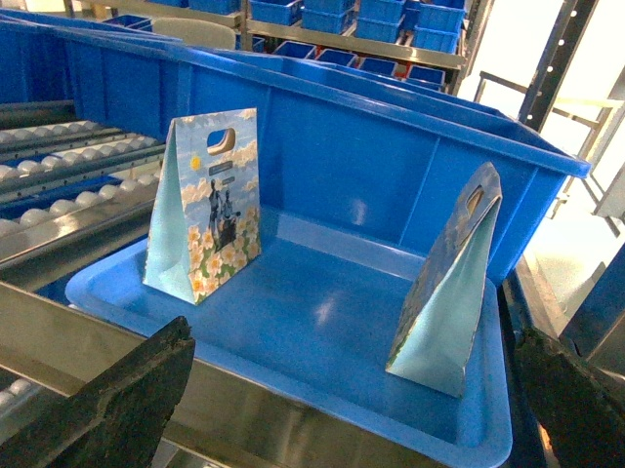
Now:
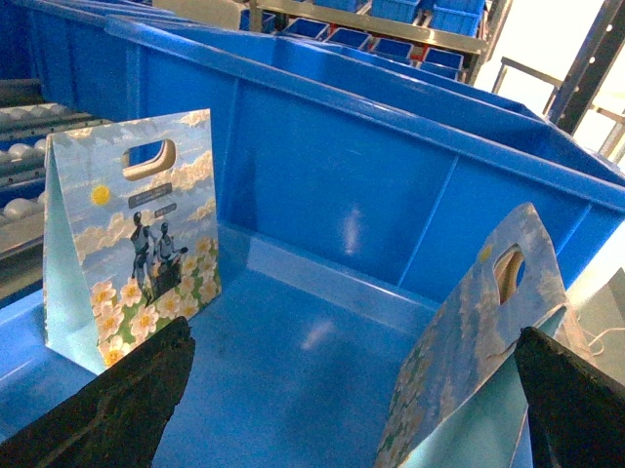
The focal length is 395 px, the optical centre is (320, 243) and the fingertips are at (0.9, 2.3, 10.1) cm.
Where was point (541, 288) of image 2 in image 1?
[490, 196]
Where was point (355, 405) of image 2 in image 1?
[375, 319]
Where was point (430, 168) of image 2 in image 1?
[418, 149]
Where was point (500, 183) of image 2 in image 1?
[472, 158]
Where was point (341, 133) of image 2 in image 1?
[348, 125]
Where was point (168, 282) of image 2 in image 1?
[228, 237]
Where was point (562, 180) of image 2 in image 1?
[516, 152]
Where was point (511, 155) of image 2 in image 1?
[478, 135]
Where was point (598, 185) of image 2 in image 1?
[542, 154]
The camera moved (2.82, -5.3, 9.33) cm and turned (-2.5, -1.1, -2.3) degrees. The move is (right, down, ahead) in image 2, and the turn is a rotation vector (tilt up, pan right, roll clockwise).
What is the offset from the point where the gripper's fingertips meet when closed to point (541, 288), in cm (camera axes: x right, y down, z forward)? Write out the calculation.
In image 1: (490, 196)
Lens distortion: small
Without the rotation = (490, 196) rotated by (2.5, 1.1, 2.3) degrees = (502, 185)
Shift in y = 185 - 288 = -103 px
Pixels from centre = 185 - 243 = -58 px
Depth = (focal length * move down - pixels from centre * move ahead) / shift = (395 * (-5.3) - (-58) * 9.33) / (-103) = (-2093.5 - (-541.14)) / (-103) = -1552.36 / (-103) = 15.1 cm
Right of the camera = (x - centre x) * depth / focal length = (541 - 320) * 15.1 / 395 = 8.4 cm
Down from the camera = (y - centre y) * depth / focal length = (288 - 243) * 15.1 / 395 = 1.7 cm
Offset = (right, down, depth) - fingertips = (8.4, 1.7, 15.1) - (0.9, 2.3, 10.1) = (7.5, -0.6, 5.0) cm
Is that point where the fingertips would close? no
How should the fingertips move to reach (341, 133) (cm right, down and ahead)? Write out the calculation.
In image 1: (348, 125)
Lens distortion: small
Without the rotation = (348, 125) rotated by (2.5, 1.1, 2.3) degrees = (361, 107)
Shift in y = 107 - 133 = -26 px
Pixels from centre = 107 - 243 = -136 px
Depth = (focal length * move down - pixels from centre * move ahead) / shift = (395 * (-5.3) - (-136) * 9.33) / (-26) = (-2093.5 - (-1268.88)) / (-26) = -824.62 / (-26) = 31.7 cm
Right of the camera = (x - centre x) * depth / focal length = (341 - 320) * 31.7 / 395 = 1.7 cm
Down from the camera = (y - centre y) * depth / focal length = (133 - 243) * 31.7 / 395 = -8.8 cm
Offset = (right, down, depth) - fingertips = (1.7, -8.8, 31.7) - (0.9, 2.3, 10.1) = (0.8, -11.1, 21.6) cm
Is that point where the fingertips would close? no
